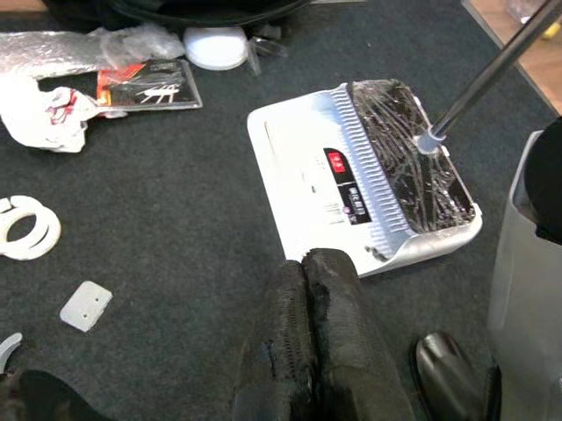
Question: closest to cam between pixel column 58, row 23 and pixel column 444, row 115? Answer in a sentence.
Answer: Looking at pixel column 58, row 23 and pixel column 444, row 115, the camera sits closer to pixel column 444, row 115.

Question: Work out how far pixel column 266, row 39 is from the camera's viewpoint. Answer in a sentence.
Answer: The camera's distance to pixel column 266, row 39 comes out to 56.1 cm.

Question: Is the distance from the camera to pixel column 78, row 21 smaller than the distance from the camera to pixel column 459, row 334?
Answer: No

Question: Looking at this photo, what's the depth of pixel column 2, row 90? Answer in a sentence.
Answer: The camera is separated from pixel column 2, row 90 by 42.5 cm.

